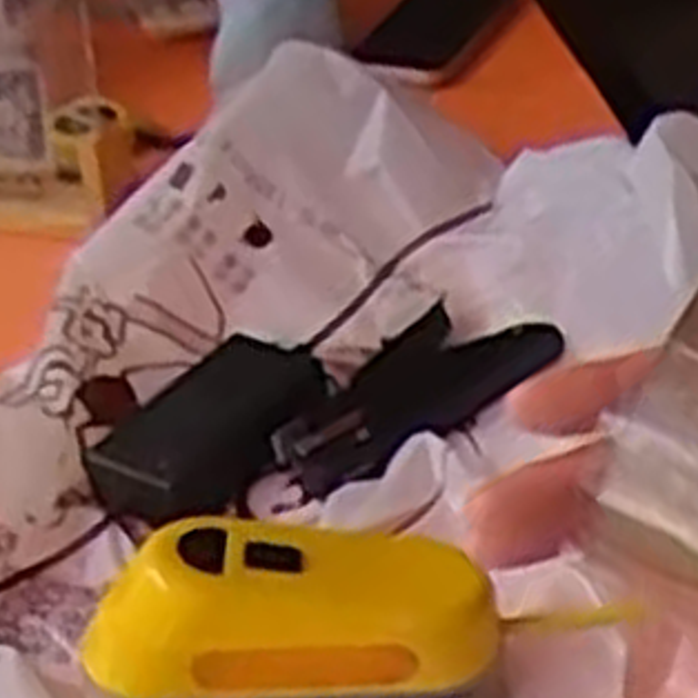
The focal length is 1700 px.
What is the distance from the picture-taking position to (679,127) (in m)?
0.826

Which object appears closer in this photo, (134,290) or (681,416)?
(681,416)

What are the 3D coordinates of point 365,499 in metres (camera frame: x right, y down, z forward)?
(0.007, 0.066, 0.749)

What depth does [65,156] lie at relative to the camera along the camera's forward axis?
1.061 meters

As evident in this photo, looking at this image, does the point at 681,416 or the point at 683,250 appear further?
the point at 683,250

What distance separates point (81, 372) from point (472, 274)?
0.210m

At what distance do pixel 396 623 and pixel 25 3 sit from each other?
22.49 inches

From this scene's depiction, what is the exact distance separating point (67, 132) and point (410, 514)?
430mm

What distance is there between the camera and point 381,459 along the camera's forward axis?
0.786m

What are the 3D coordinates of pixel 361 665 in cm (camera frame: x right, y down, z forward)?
(0.4, 11.8, 63.2)

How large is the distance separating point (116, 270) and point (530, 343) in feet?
0.713

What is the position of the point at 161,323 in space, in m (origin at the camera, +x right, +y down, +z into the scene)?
(-0.096, -0.013, 0.895)

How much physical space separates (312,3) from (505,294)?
1.156 feet

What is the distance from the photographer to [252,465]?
0.793 meters

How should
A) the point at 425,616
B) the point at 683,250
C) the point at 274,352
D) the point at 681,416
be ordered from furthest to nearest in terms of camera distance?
the point at 274,352 → the point at 683,250 → the point at 425,616 → the point at 681,416

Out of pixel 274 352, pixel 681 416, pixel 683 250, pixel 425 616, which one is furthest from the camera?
pixel 274 352

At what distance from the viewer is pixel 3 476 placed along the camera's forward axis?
797 millimetres

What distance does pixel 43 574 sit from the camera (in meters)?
0.756

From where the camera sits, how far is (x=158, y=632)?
2.069 feet

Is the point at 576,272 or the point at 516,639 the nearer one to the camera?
the point at 516,639

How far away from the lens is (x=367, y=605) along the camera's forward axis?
0.629m

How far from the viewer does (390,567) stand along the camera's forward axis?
2.102 ft

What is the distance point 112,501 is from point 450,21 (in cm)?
54.8
